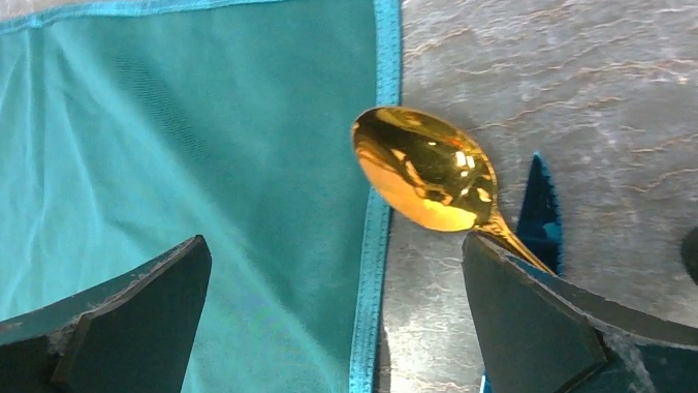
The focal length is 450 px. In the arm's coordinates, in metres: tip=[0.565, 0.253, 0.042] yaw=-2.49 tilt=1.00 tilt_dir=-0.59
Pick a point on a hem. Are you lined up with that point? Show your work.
Hem: at (373, 258)
Spot straight below the gripper: (367, 241)
Gap right in the picture ≈ 0.002 m
Gap up in the picture ≈ -0.007 m
Picture right, in the arm's axes = (cos(yaw), sin(yaw)) = (cos(-2.49), sin(-2.49)) = (-0.795, -0.606)
Picture up, in the arm's axes = (-sin(yaw), cos(yaw)) = (0.606, -0.795)
Move = gap right * picture right + gap up * picture up = 0.002 * (-0.795, -0.606) + (-0.007) * (0.606, -0.795) = (-0.006, 0.004) m
New position = tip + move = (0.565, 0.253) + (-0.006, 0.004) = (0.559, 0.257) m
Distance to move = sqrt((-0.006)^2 + 0.004^2) = 0.007 m
Lined up (within 0.02 m)? 0.007 < 0.02, so yes
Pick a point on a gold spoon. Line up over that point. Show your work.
Gold spoon: at (425, 168)
Spot straight below the gripper: (367, 241)
Gap right in the picture ≈ 0.029 m
Gap up in the picture ≈ 0.026 m
Picture right, in the arm's axes = (cos(yaw), sin(yaw)) = (cos(-2.49), sin(-2.49)) = (-0.795, -0.606)
Picture up, in the arm's axes = (-sin(yaw), cos(yaw)) = (0.606, -0.795)
Move = gap right * picture right + gap up * picture up = 0.029 * (-0.795, -0.606) + 0.026 * (0.606, -0.795) = (-0.007, -0.038) m
New position = tip + move = (0.565, 0.253) + (-0.007, -0.038) = (0.558, 0.215) m
Distance to move = sqrt((-0.007)^2 + (-0.038)^2) = 0.039 m
Lined up before the move (within 0.02 m)? 0.039 >= 0.02, so no
